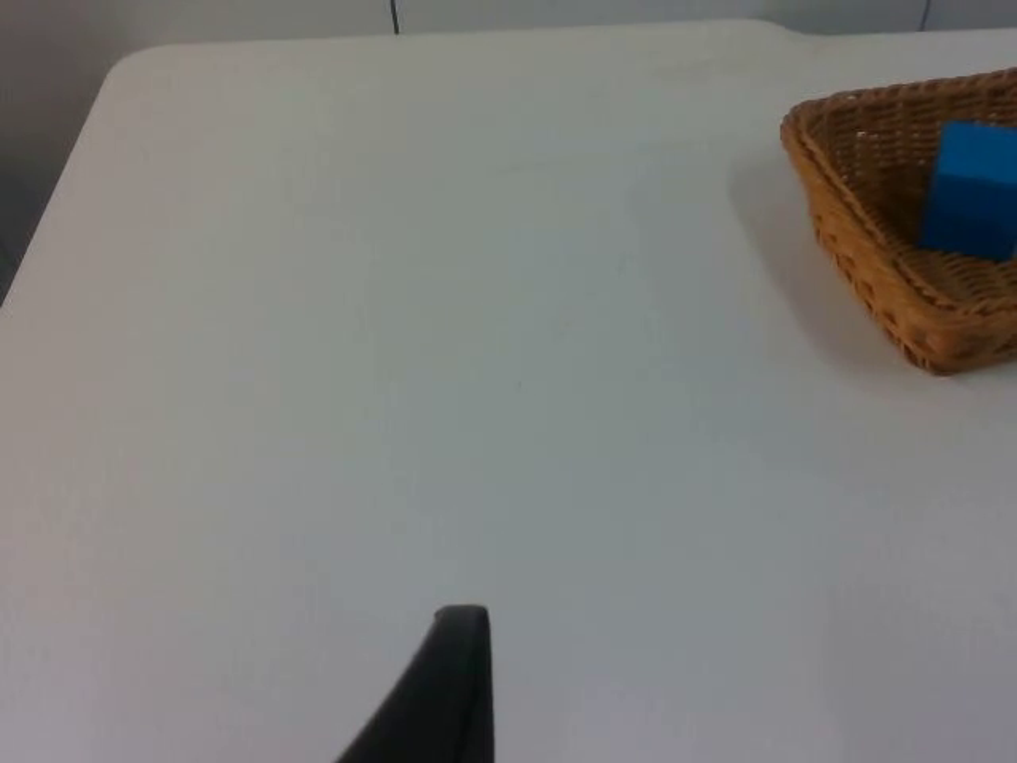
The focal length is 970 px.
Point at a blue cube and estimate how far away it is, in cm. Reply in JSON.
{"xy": [973, 197], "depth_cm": 51.8}
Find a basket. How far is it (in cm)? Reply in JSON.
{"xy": [863, 147], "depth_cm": 57.7}
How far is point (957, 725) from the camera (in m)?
0.391
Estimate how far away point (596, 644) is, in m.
0.420
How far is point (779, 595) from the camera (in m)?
0.432
